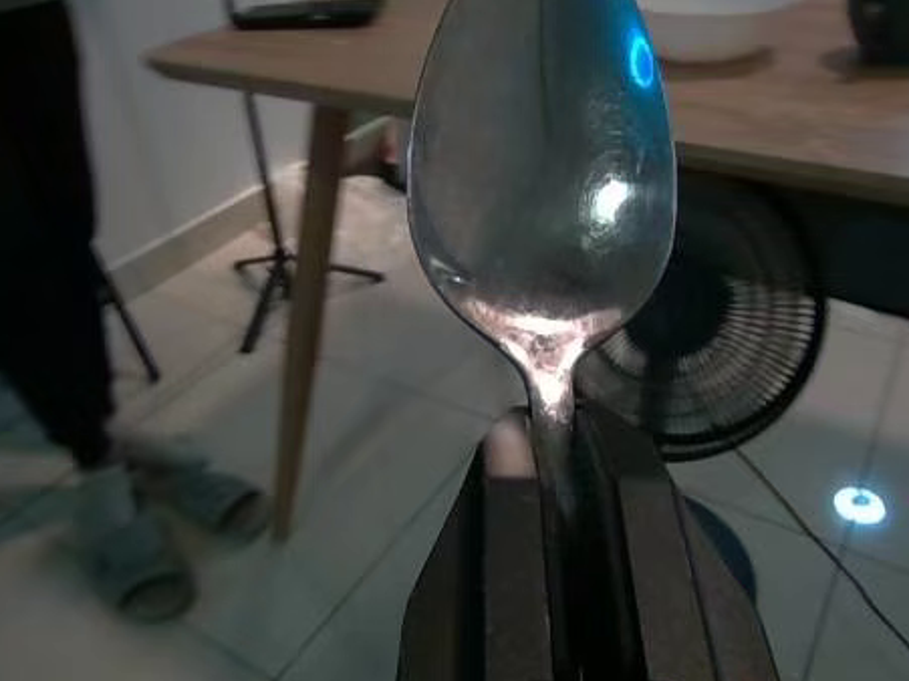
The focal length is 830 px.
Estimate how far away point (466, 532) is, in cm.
8.1
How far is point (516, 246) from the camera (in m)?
0.121
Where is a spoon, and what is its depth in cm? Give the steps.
Position in the image: (545, 133)
Opposite edges: (418, 254), (670, 254)
Size in the image = 670 - 418 = 252 px
Actual size ≈ 3.8 cm
Distance from the camera = focal length · actual size / size in the image = 830 · 3.8 / 252 = 12.5 cm
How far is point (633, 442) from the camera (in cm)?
9.0
